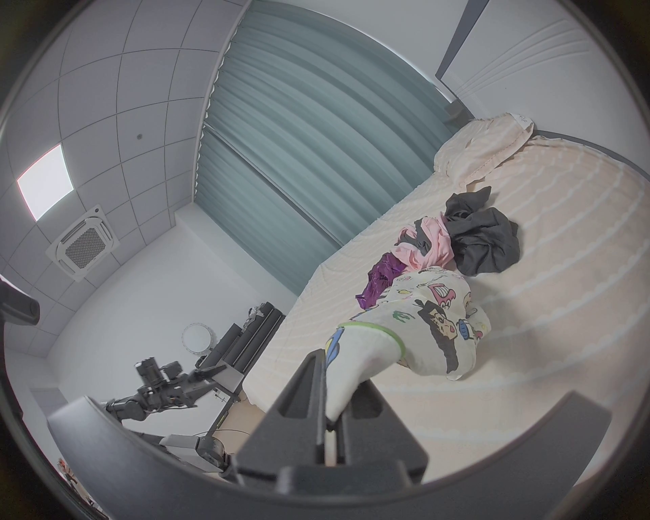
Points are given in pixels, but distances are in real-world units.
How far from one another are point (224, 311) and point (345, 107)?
325.1cm

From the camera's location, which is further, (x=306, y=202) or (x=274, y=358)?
(x=306, y=202)

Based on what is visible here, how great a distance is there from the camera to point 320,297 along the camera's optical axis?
3.792 feet

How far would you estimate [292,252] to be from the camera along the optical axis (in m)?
2.511

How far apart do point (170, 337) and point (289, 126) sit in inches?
130.07

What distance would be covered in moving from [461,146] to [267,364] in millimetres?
1645

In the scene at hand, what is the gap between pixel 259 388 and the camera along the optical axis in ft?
2.614

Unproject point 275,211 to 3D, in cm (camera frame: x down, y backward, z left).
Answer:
(-63.3, -217.2, 62.9)

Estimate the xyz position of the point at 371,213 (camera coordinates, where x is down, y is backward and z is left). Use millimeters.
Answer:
(-465, -1691, -478)

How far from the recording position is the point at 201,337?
2.296 m

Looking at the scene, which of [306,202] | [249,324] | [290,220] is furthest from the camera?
[249,324]

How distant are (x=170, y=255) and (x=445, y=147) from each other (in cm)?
396.2

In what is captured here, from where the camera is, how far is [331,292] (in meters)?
1.043

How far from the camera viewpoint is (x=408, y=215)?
2.927ft

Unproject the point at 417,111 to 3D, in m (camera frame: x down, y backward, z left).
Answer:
(-1.204, -1.044, -0.760)

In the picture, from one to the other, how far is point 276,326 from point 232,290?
103.0 centimetres

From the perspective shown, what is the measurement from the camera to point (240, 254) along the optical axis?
9.756 ft

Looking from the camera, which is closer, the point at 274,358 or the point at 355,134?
the point at 274,358

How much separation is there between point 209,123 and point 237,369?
3.448 m

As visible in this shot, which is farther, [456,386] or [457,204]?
[457,204]

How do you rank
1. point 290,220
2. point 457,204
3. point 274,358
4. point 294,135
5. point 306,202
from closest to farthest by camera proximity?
1. point 457,204
2. point 274,358
3. point 294,135
4. point 306,202
5. point 290,220

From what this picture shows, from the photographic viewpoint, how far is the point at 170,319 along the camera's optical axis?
2157 millimetres

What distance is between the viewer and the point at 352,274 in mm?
975
